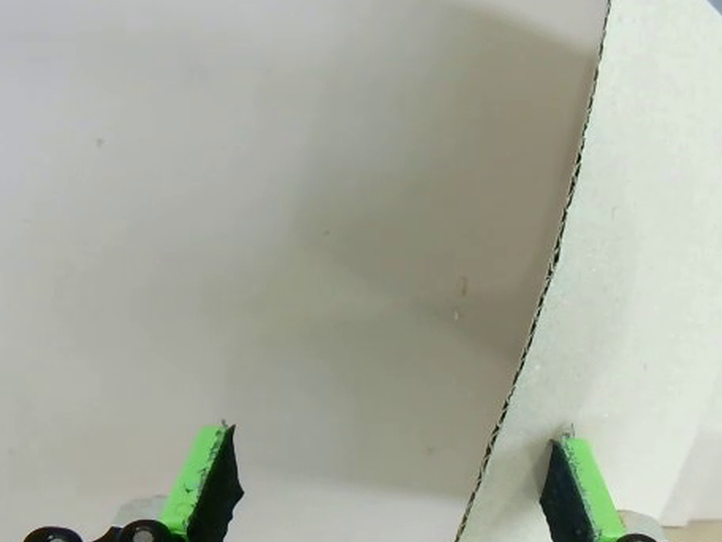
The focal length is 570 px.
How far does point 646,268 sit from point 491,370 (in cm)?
15.6

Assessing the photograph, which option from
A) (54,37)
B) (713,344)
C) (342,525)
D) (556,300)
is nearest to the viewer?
(556,300)

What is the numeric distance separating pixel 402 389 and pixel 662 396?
149 millimetres

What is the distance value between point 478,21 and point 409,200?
9.7 cm

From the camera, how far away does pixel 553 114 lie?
0.274 meters

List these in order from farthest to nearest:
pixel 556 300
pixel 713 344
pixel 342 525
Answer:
pixel 342 525
pixel 713 344
pixel 556 300

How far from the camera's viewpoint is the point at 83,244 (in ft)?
0.862

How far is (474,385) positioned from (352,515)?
100mm

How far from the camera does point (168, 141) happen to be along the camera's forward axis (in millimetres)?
259

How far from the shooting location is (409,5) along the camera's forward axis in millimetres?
258

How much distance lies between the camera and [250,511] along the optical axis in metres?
0.295

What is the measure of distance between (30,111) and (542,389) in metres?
0.263

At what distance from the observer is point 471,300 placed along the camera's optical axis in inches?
11.26

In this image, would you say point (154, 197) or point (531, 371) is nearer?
point (531, 371)

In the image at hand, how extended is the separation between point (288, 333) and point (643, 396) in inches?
6.77

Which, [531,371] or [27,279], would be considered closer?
[531,371]

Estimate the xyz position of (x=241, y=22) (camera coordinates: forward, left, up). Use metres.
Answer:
(0.252, 0.056, 0.118)

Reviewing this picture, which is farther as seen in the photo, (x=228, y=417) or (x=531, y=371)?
(x=228, y=417)

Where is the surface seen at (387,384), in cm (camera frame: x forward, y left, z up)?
(28.9, -1.3, -5.8)

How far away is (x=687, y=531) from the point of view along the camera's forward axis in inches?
12.64

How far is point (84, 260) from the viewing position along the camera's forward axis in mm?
264

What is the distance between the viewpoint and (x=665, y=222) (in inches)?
5.77

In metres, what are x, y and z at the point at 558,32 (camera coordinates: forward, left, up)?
(0.266, -0.101, 0.123)
